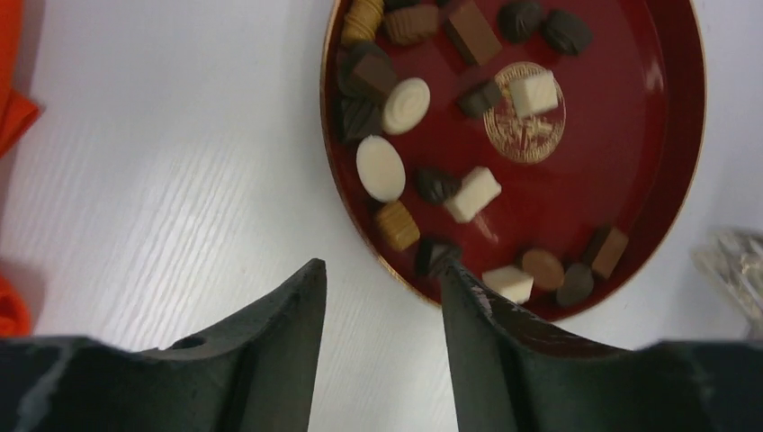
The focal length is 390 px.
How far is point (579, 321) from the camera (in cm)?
32.1
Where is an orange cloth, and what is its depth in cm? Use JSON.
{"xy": [20, 112], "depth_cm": 18.6}
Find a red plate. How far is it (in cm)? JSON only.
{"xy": [592, 166], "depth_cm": 30.3}
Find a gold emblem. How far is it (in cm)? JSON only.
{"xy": [525, 139], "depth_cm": 28.2}
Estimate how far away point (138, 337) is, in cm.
22.1
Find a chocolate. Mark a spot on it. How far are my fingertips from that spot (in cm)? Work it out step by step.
Where the fingertips would meet: at (382, 266), depth ~ 14.9 cm
Chocolate: at (467, 27), depth ~ 24.3 cm
Forward = object depth - fingertip depth = 24.3 - 14.9 = 9.4 cm
Right of the fingertips ~ 5.2 cm
Down from the fingertips ~ -13.8 cm
Total distance = sqrt(forward**2 + right**2 + down**2) = sqrt(9.4**2 + 5.2**2 + (-13.8)**2) = 17.5 cm
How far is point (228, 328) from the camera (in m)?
0.083
